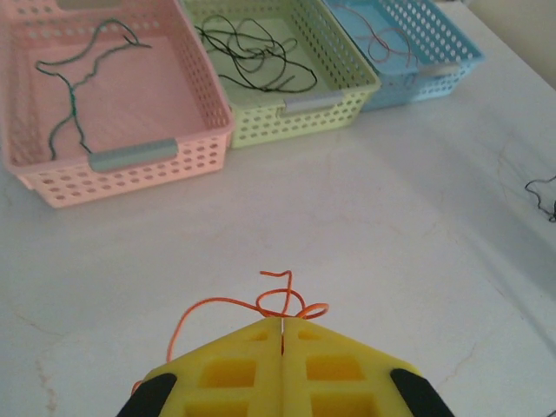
From the counter at (391, 226), how far is the green basket at (295, 119), in metres? Return JSON.
Answer:
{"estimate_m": 0.18}
The green basket at (295, 119) and the pink basket at (130, 170): which is further from the camera? Return JSON.
Answer:
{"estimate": "green basket"}
I'd like the distance from the camera to the spot at (158, 118). Measure in metres. Return JSON.
Answer:
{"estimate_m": 0.44}
The blue basket at (417, 78) — depth, in metres? Return JSON.
Answer:
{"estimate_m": 0.49}
the spot at (62, 84) or the spot at (136, 208) nearer to camera
Return JSON.
Answer:
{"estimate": "spot at (136, 208)"}
Where along the depth axis is the counter at (391, 226), counting from the camera, in metres? Return JSON.
Answer:
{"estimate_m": 0.43}
Judge whether the spot at (502, 240) lies more than 0.3 meters away from the camera. Return JSON.
Answer:
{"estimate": true}
Estimate the camera's range to the spot at (154, 122). Measure in metres. Return JSON.
Answer:
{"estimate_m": 0.44}
